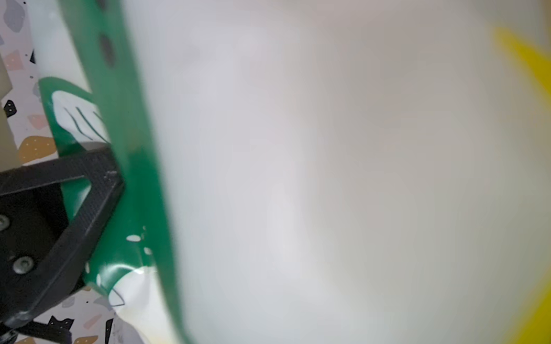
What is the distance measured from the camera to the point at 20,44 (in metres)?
0.626

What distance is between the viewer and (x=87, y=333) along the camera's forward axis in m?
0.790

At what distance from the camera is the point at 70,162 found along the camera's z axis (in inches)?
6.37

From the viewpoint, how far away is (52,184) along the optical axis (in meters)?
0.166

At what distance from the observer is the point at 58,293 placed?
0.556 ft

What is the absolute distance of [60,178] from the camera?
6.43 inches

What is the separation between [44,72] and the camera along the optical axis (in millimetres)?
146

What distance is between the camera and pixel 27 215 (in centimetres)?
17.6

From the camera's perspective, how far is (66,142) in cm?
17.2
